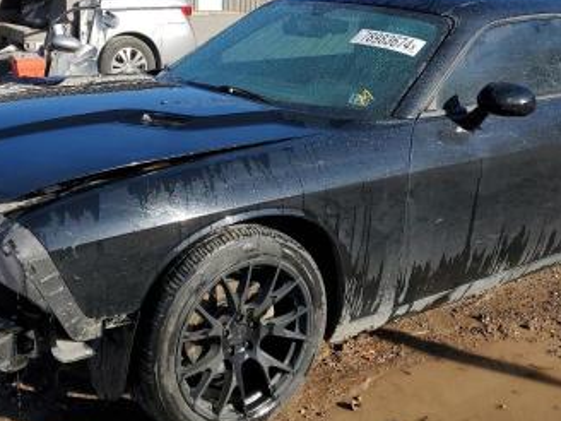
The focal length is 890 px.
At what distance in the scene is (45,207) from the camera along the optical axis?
9.24 feet

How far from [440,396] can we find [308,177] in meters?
1.14

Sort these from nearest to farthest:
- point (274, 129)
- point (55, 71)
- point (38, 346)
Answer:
point (38, 346) → point (274, 129) → point (55, 71)

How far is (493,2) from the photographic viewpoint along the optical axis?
4.14 metres

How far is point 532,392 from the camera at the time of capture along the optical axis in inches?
148

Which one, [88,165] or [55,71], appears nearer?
[88,165]

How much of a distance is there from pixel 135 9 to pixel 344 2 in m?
5.72

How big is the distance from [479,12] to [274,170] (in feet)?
4.77

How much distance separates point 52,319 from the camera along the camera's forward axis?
2851 mm

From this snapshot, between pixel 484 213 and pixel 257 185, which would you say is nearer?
pixel 257 185

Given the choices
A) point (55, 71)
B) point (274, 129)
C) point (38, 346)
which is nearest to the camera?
point (38, 346)

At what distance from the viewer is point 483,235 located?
152 inches

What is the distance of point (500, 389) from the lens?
3.77m

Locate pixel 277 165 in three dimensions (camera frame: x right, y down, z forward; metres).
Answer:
(-0.01, -0.16, 3.20)

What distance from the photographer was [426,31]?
3.92m

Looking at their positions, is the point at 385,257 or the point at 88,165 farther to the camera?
the point at 385,257

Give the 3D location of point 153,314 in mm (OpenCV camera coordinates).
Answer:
(-415, 338, 2952)

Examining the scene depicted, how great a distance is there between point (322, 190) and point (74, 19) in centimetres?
673

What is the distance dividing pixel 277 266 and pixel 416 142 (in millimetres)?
816

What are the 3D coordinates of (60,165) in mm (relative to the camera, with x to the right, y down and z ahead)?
(-724, -150, 2984)

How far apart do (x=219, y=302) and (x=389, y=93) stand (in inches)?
46.2

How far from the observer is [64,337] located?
9.39ft

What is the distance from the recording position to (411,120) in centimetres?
361
